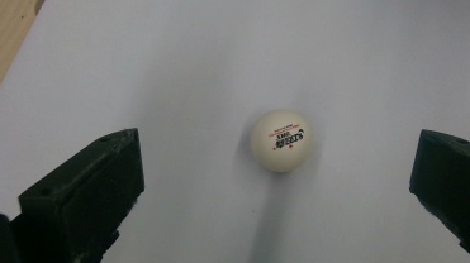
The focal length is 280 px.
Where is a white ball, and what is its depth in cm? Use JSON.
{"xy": [280, 135], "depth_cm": 16.2}
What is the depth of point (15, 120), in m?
0.232
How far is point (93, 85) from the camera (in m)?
0.232
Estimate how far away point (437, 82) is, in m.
0.199
